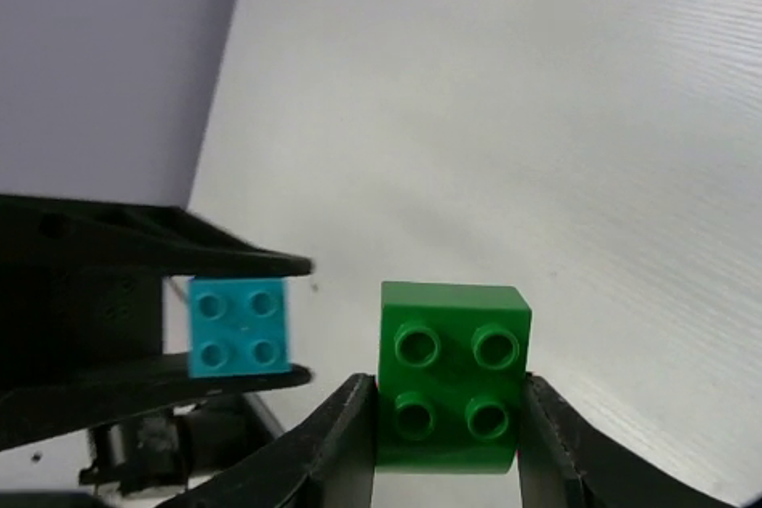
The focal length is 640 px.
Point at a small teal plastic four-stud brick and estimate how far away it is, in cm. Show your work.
Position in the image: (238, 317)
Edges: (190, 327), (285, 327)
Size in the image = 285 - 190 = 95 px
Actual size ~ 3.0 cm
Depth = focal length * actual size / size in the image = 640 * 3.0 / 95 = 20.2 cm
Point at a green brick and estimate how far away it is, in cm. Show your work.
Position in the image: (454, 341)
Edges: (378, 375), (522, 381)
Size in the image = sqrt((522 - 378)**2 + (381 - 375)**2) = 144 px
Actual size ~ 2.9 cm
Depth = focal length * actual size / size in the image = 640 * 2.9 / 144 = 12.9 cm
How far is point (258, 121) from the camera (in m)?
0.63
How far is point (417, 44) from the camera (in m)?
0.46
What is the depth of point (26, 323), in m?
0.21
